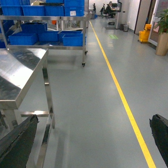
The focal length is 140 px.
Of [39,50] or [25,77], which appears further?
[39,50]

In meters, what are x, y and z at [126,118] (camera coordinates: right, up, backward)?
(0.460, -0.376, -1.514)

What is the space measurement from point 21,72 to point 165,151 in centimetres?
66.8

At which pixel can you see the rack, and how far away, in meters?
[43,18], 2.360 meters

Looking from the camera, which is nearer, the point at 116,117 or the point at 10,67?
the point at 10,67

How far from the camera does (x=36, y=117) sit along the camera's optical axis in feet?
0.345

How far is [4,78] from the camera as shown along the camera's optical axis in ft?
1.954

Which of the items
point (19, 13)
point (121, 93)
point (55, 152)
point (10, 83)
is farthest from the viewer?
point (19, 13)

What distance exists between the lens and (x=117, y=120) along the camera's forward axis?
1.495m

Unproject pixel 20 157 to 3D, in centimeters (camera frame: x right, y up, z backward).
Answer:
(-3.5, -4.1, -7.6)

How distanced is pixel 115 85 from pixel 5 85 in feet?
5.795

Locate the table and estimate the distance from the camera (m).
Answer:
[4, 77], 0.606 m

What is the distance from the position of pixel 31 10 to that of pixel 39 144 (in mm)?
2133

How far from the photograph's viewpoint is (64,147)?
1190 millimetres

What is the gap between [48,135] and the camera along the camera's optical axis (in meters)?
1.086

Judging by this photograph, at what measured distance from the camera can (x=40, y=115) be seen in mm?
1271

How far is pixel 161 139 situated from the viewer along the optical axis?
89mm

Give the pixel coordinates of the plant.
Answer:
(165, 28)

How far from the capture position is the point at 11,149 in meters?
0.066

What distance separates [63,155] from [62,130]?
0.860 feet
